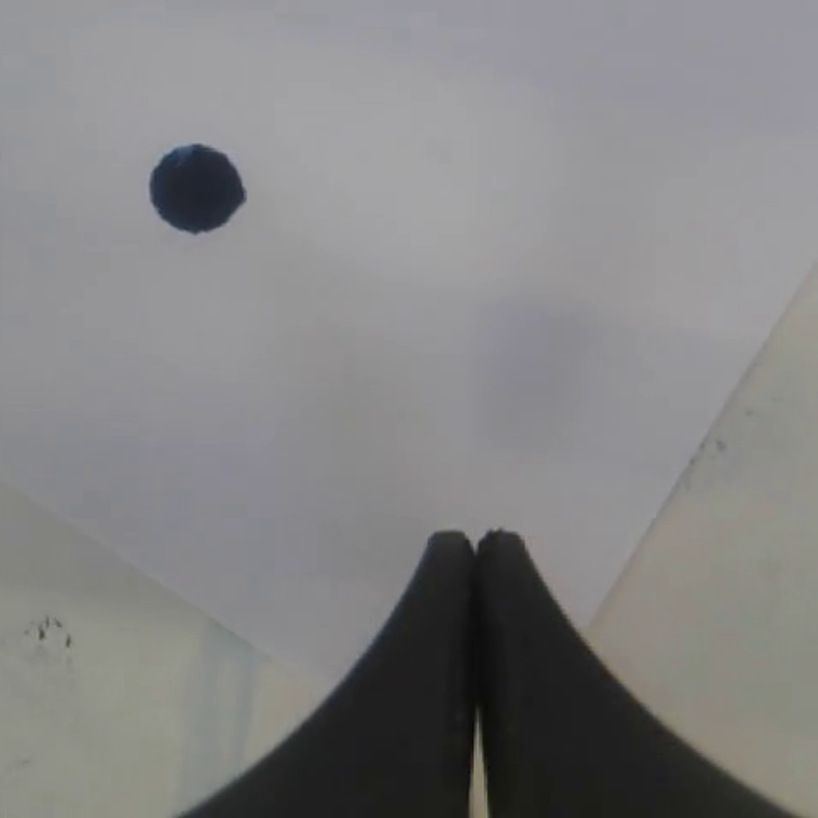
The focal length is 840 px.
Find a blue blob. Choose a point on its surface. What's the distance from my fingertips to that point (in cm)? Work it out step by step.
Where the fingertips would meet: at (473, 594), depth ≈ 12.0 cm
Blue blob: at (198, 191), depth ≈ 15.0 cm
Forward = object depth - fingertip depth = 15.0 - 12.0 = 3.0 cm
Right of the fingertips ≈ -4.9 cm
Down from the fingertips ≈ -6.4 cm
Straight-line distance = sqrt(forward^2 + right^2 + down^2) = sqrt(3.0^2 + (-4.9)^2 + (-6.4)^2) = 8.6 cm
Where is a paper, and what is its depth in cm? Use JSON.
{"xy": [530, 222], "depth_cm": 15.3}
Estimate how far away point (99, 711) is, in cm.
13.9
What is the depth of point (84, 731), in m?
0.138
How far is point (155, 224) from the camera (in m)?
0.149
